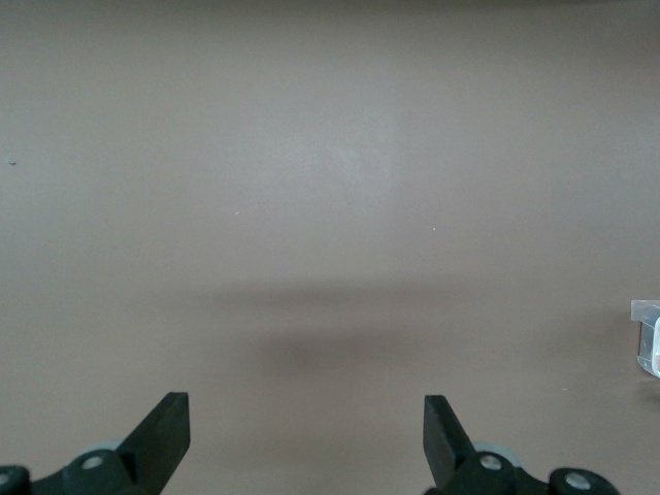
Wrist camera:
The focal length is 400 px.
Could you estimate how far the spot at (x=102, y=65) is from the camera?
approx. 53.1 centimeters

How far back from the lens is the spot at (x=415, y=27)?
approx. 52.8 centimeters

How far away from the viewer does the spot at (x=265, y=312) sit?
approx. 56.6 centimeters

